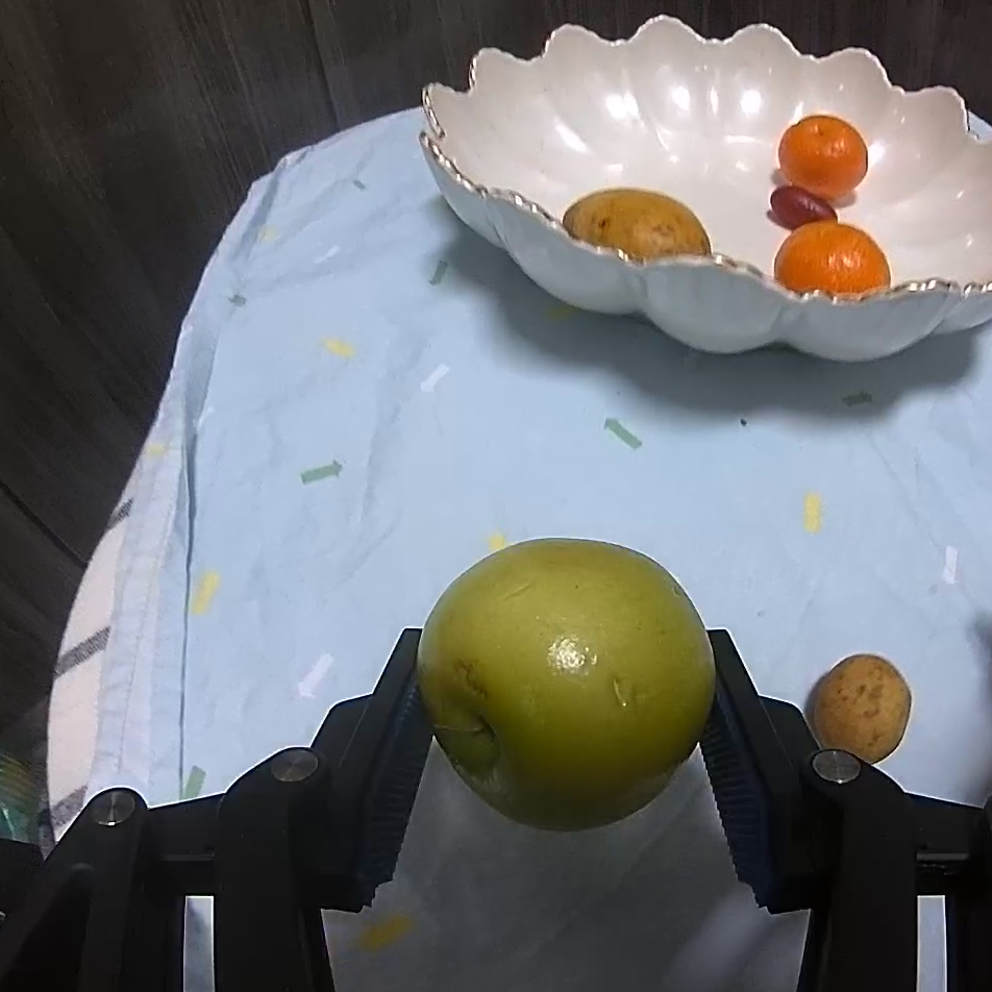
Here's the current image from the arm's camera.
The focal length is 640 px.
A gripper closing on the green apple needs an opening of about 4.3 cm.
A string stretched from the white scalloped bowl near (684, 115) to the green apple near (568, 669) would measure 34.6 cm.
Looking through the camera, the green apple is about 8.1 cm away.
